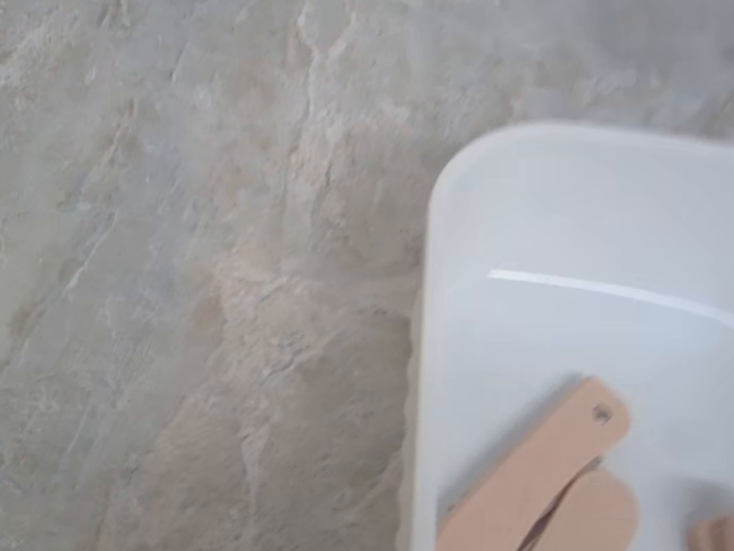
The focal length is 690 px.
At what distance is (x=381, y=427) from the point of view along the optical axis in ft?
0.828

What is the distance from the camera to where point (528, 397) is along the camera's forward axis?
0.879 feet

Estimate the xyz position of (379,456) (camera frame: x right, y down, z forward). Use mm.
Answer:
(3, 61, 246)

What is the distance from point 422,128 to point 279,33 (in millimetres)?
93

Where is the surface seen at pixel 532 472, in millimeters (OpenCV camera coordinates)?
(53, 63, 247)

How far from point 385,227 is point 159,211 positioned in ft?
0.319

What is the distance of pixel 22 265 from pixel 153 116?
0.321 ft

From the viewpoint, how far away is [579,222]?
0.929 feet

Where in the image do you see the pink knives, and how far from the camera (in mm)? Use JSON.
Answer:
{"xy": [526, 519], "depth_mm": 240}

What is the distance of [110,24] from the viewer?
1.161 feet

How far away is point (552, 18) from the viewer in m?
0.409

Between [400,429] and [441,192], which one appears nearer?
[441,192]

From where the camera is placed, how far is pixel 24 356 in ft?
0.775

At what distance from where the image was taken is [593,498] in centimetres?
24.7

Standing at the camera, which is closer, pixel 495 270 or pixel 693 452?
pixel 693 452

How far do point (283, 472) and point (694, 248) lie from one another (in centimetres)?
17.0

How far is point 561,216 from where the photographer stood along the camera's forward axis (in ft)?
0.921

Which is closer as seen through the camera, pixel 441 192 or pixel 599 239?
pixel 441 192
